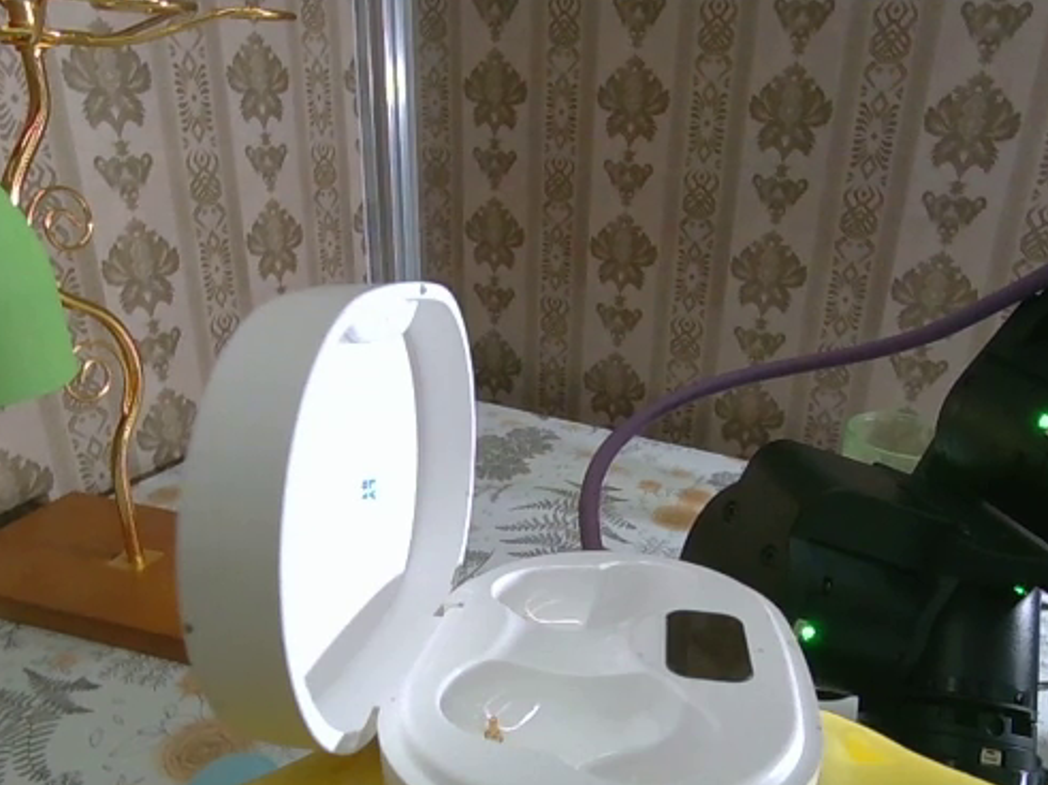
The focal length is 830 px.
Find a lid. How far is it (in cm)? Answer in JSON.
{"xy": [325, 489], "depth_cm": 8.1}
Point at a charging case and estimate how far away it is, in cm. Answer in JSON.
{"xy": [596, 724], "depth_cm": 7.0}
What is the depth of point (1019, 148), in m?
0.63
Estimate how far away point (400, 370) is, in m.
0.10
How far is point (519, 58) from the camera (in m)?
0.77
